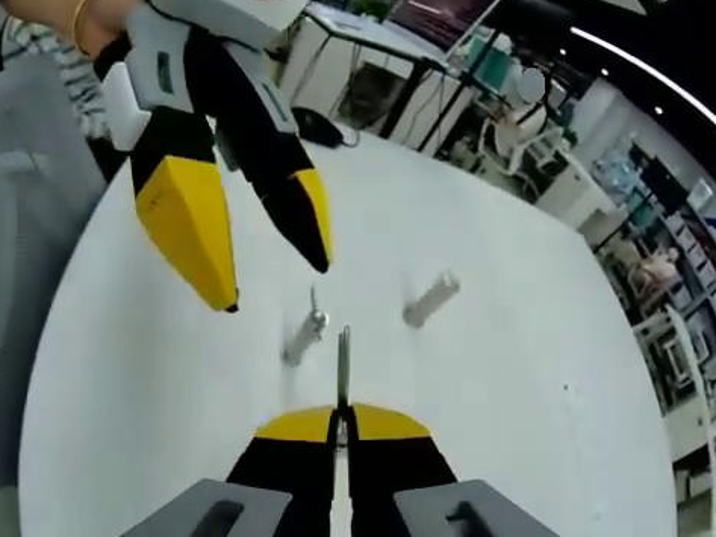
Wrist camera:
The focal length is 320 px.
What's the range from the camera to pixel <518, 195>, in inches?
128.1
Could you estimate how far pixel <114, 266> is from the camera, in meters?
0.205
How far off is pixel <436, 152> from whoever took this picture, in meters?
2.202
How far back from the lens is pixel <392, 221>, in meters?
0.408
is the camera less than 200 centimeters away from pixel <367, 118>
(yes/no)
No.
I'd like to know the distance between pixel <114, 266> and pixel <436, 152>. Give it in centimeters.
230.7
